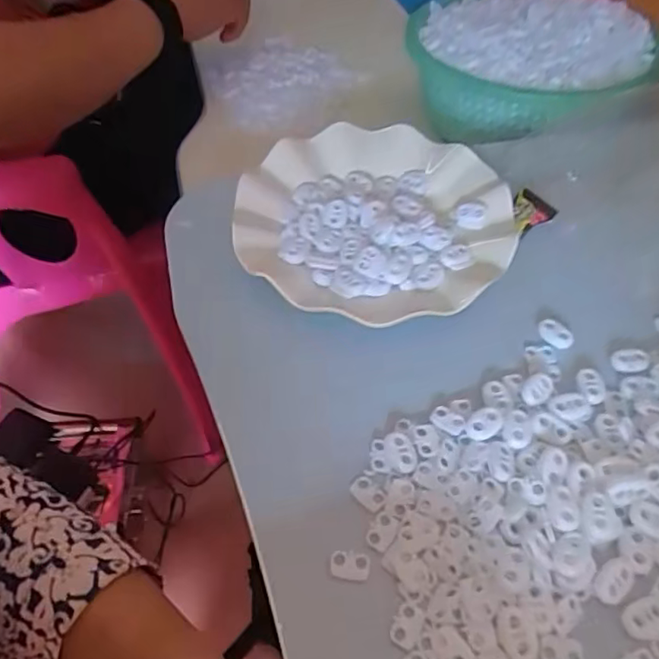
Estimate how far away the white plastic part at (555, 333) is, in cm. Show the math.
Endpoints: (539, 321), (571, 346)
Physical size ≈ 2.4 cm
Size in pixels = √((571 − 539)² + (346 − 321)²) = 41 px
Focal length ≈ 600 px
Depth = focal length × physical size / size in pixels = 600 × 2.4 / 41 = 35.1 cm
